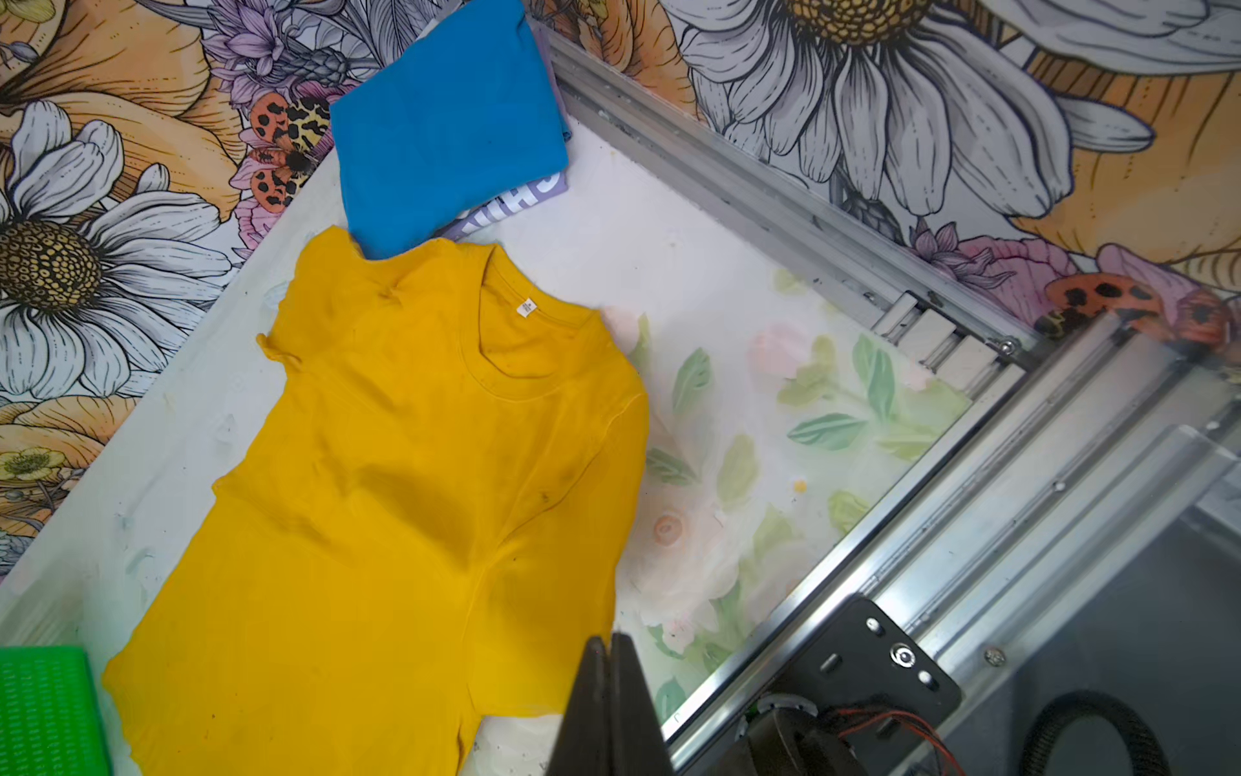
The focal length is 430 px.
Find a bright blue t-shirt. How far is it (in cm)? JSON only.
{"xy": [446, 130], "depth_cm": 43.2}
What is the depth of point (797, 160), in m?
0.373
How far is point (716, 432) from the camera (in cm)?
33.0
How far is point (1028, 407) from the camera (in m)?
0.270
